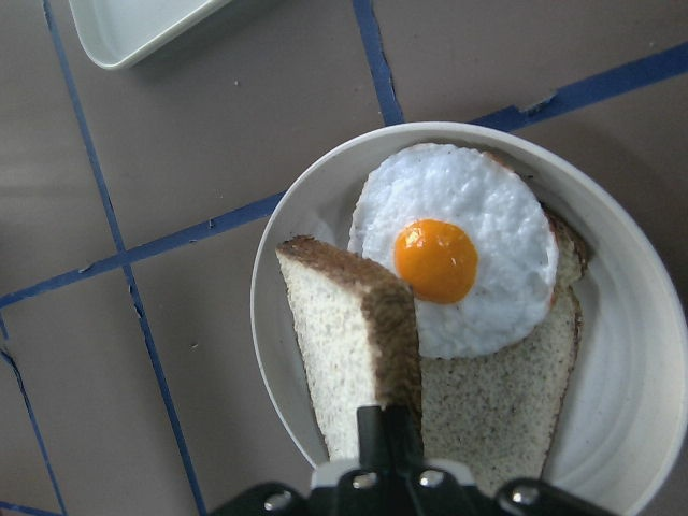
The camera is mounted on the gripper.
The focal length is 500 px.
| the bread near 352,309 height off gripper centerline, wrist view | Up 0.042 meters |
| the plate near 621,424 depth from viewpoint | 0.202 meters |
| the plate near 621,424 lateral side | Right |
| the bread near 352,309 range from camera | 0.157 meters |
